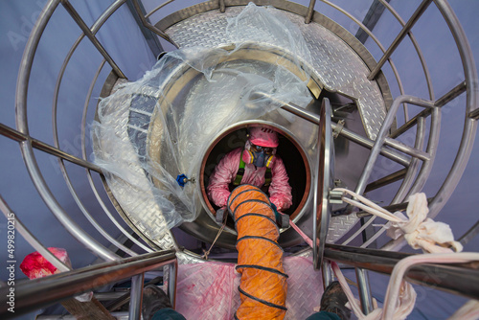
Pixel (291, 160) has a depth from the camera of 2.52m.
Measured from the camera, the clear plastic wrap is 1.90m away.
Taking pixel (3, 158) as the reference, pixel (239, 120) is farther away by 0.48m.
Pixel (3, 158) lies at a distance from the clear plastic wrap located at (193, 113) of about 1.01m.
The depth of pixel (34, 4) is 1.54m.
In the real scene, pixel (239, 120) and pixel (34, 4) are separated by 1.26m, point to point.
